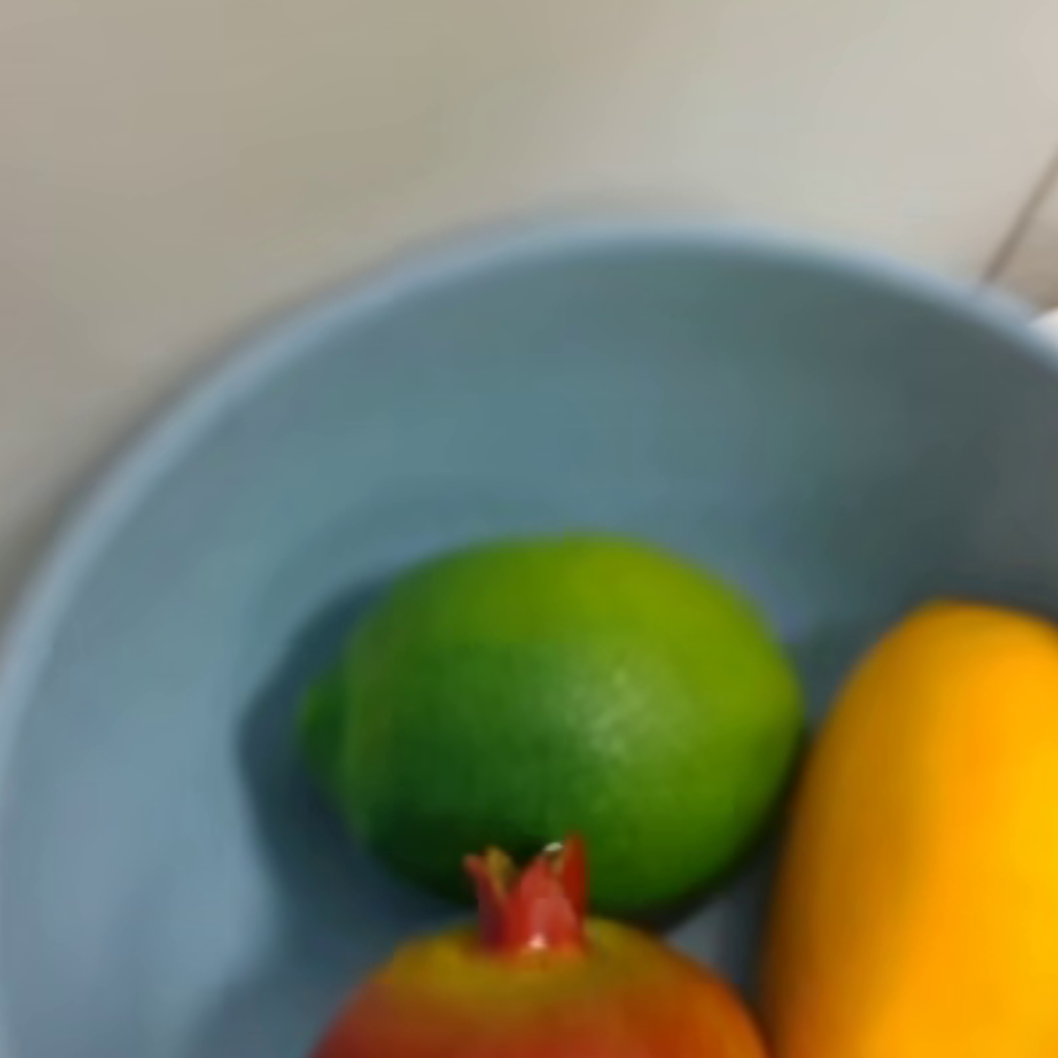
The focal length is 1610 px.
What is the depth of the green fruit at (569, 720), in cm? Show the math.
Actual size ≈ 8.3 cm
Endpoints: (310, 690), (796, 747)
Size in the image = √((796 - 310)² + (747 - 690)²) = 489 px
Distance = focal length × actual size / size in the image = 1610 × 8.3 / 489 = 27.3 cm
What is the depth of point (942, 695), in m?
0.26
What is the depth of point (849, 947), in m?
0.25
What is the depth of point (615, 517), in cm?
30.6
